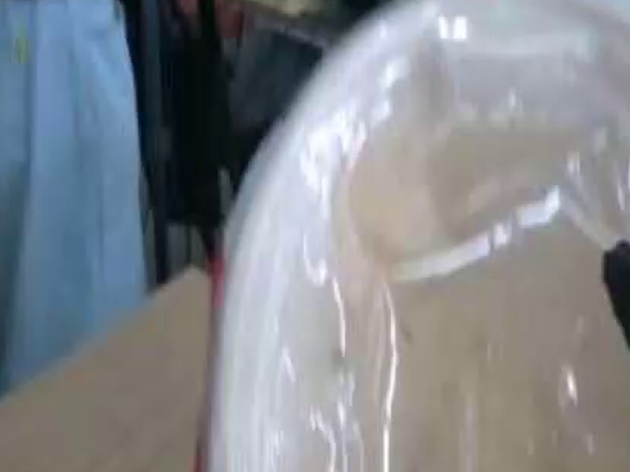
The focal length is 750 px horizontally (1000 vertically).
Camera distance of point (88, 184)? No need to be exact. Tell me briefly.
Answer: 89 cm or so.
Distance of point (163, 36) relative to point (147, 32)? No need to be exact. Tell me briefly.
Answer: Approximately 3 cm.
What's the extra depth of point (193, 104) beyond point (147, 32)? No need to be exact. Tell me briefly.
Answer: It's 27 cm farther away.
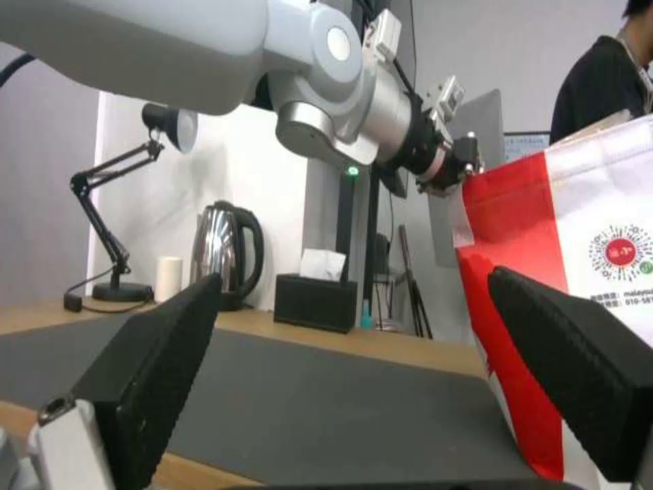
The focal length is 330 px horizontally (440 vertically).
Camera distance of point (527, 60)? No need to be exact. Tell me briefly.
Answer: 271 cm or so.
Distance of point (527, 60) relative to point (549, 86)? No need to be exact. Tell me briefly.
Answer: Approximately 24 cm.
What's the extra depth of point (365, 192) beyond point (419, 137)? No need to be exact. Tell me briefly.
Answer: It's 98 cm farther away.
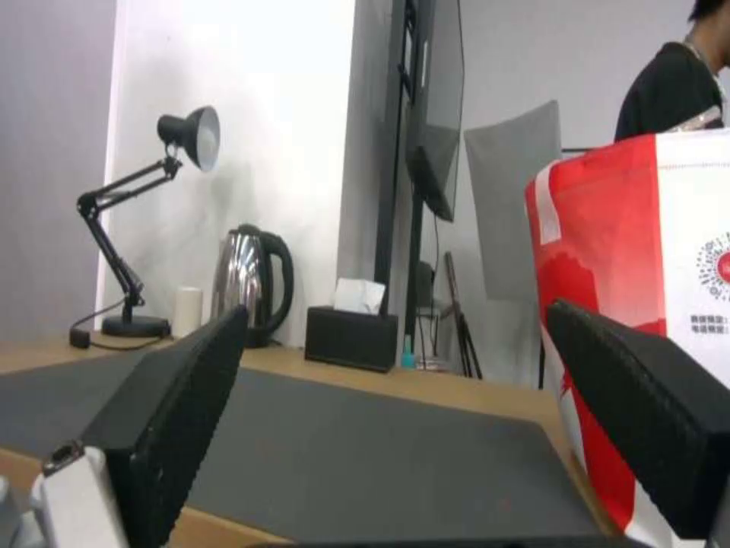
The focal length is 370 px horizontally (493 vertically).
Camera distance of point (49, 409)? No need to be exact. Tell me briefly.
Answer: 43 cm or so.
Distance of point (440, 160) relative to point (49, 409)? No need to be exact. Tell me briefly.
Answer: Approximately 96 cm.
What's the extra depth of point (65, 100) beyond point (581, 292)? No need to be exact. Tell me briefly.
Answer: It's 73 cm farther away.
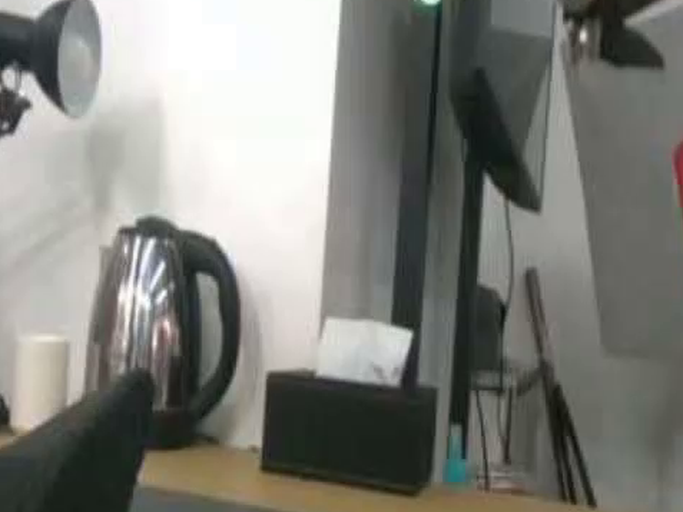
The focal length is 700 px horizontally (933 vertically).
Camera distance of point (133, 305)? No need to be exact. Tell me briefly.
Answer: 90 cm or so.
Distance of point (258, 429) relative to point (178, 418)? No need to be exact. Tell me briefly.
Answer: Approximately 12 cm.
